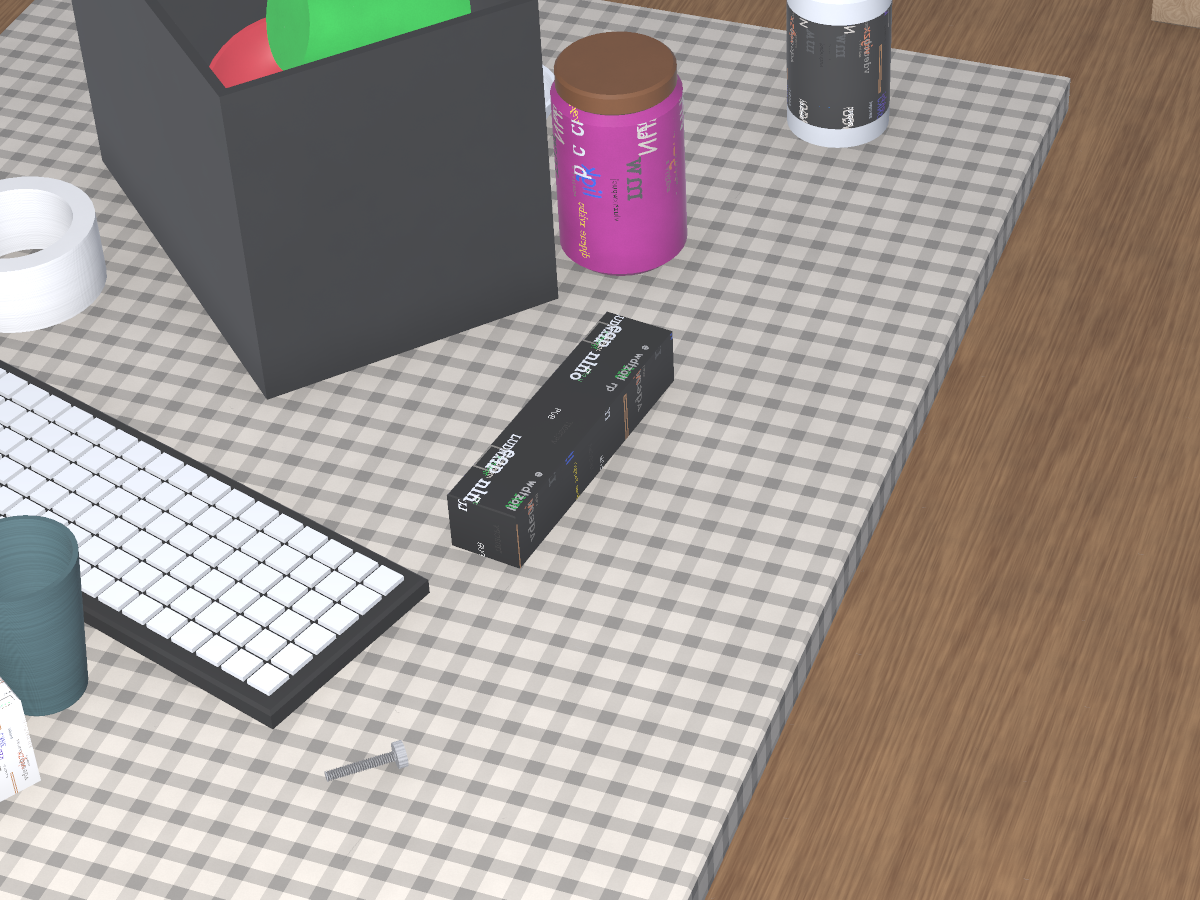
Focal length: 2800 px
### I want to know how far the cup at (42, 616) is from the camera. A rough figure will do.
It's roughly 5 feet from the lens.

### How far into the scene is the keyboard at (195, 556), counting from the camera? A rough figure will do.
Approximately 5 feet.

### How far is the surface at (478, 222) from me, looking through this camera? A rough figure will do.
Around 6 feet.

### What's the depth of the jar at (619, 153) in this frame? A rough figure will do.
Close to 6 feet.

